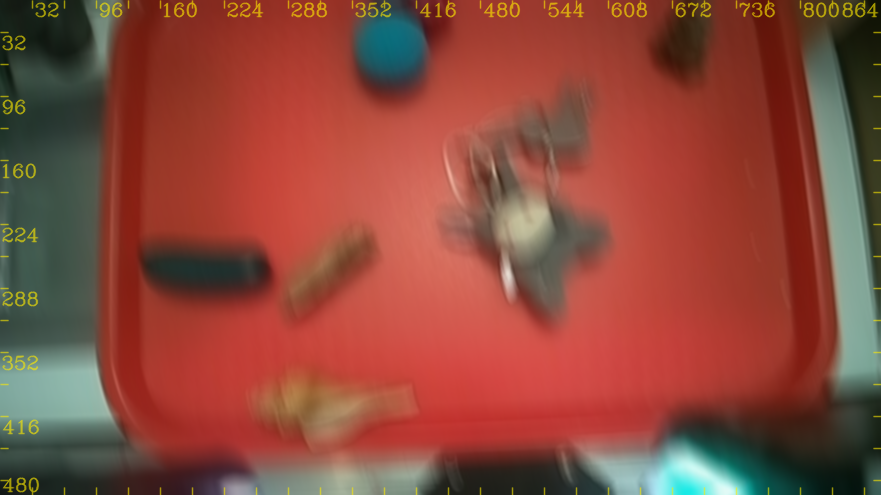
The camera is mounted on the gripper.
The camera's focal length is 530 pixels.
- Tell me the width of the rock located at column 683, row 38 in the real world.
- Probably around 29 mm.
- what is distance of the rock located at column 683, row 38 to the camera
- 290 mm.
